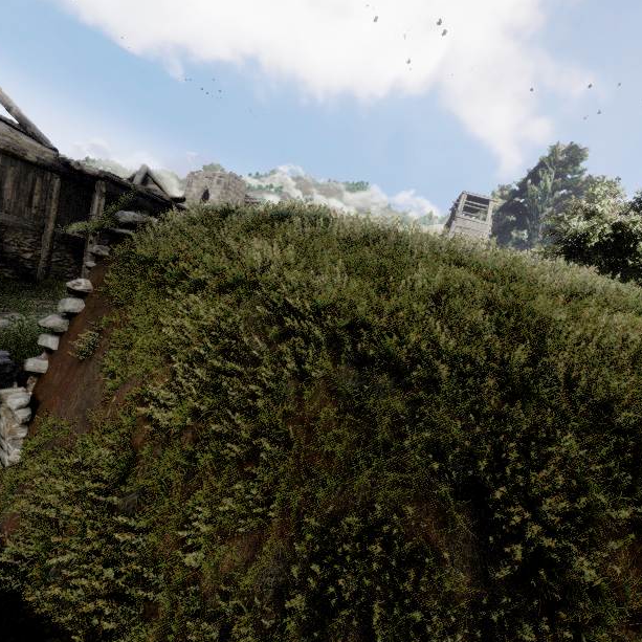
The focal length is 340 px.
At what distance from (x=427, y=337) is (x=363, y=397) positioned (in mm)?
555

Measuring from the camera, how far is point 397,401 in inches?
80.7

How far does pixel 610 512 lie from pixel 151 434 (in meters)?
2.64

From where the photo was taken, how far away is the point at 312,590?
1.56 m

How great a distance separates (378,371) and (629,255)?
43.6ft

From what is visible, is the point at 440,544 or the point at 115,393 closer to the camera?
the point at 440,544

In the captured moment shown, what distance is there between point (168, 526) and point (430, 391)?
1.72 m

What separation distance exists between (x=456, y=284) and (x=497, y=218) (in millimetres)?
44164

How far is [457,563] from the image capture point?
156 cm

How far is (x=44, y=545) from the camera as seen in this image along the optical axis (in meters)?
2.11

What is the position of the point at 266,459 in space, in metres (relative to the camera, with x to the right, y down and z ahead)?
(-0.32, 0.81, 1.97)

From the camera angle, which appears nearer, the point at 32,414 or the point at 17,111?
the point at 32,414

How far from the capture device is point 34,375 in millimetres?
4217

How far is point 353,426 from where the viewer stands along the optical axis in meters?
2.03

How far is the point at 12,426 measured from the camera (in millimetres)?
3644

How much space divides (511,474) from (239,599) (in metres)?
1.46

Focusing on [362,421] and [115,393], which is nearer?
[362,421]

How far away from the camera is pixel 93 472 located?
232 centimetres

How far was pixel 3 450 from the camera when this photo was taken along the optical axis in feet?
11.7

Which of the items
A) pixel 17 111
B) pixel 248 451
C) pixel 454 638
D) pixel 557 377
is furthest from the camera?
pixel 17 111

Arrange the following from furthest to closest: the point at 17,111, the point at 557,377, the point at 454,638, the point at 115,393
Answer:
the point at 17,111
the point at 115,393
the point at 557,377
the point at 454,638

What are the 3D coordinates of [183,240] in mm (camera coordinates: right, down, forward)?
(-1407, -831, 3426)

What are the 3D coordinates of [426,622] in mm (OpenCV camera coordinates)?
(458, 1305, 1471)
